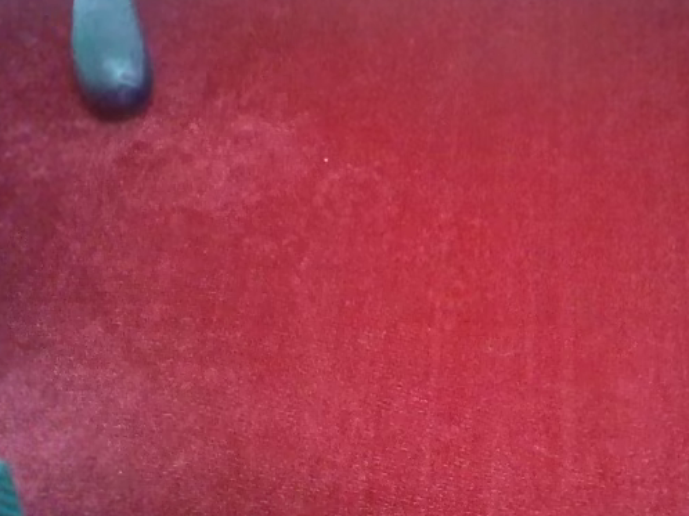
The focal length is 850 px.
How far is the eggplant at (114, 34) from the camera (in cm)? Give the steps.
Real span ≈ 4.2 cm
Endpoints: (71, 42), (143, 30)
Apparent span = √((143 − 71)² + (42 − 30)²) = 73 px
Distance from the camera = focal length × real span / apparent span = 850 × 4.2 / 73 = 48.9 cm
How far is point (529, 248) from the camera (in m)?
0.444
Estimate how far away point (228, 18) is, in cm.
55.9
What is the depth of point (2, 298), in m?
0.448
